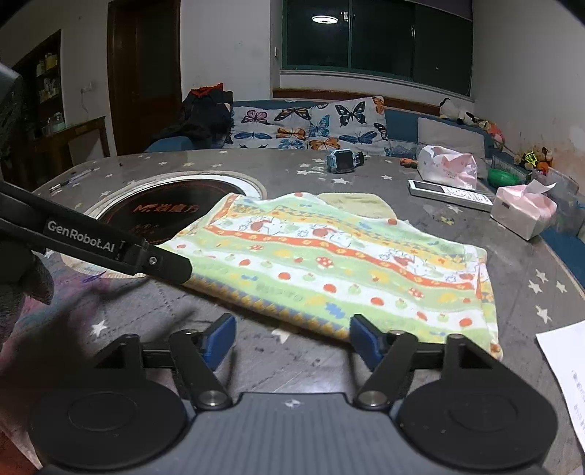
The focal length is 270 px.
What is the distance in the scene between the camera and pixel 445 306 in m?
0.18

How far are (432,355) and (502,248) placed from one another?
0.31m

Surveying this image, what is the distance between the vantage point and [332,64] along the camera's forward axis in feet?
7.40

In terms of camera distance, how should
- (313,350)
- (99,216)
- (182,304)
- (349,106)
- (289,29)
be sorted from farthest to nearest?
(289,29) → (349,106) → (99,216) → (182,304) → (313,350)

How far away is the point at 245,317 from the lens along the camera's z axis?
0.20m

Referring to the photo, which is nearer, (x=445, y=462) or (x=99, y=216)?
(x=445, y=462)

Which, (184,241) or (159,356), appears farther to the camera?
(184,241)

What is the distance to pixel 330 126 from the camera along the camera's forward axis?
5.803 ft

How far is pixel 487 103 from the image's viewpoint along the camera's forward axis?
186.6 centimetres

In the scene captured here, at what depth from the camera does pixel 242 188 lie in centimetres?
42.0

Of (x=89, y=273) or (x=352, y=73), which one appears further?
(x=352, y=73)

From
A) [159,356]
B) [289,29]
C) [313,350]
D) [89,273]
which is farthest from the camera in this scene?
[289,29]

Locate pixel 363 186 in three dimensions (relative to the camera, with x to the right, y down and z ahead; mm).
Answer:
(116, -109, 427)

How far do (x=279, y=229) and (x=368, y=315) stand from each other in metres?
0.12

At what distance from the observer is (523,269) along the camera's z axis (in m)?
0.24

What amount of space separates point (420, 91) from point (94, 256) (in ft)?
9.51

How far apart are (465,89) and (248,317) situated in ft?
10.81

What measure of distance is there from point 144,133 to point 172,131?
1118 mm

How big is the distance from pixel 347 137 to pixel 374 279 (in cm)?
180.8

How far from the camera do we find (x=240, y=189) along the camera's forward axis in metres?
0.42

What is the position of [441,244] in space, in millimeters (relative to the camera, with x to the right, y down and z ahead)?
(152, -9, 249)

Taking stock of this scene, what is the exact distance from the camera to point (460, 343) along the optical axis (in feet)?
0.25

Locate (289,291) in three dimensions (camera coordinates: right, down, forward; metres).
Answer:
(-0.002, 0.027, 0.191)
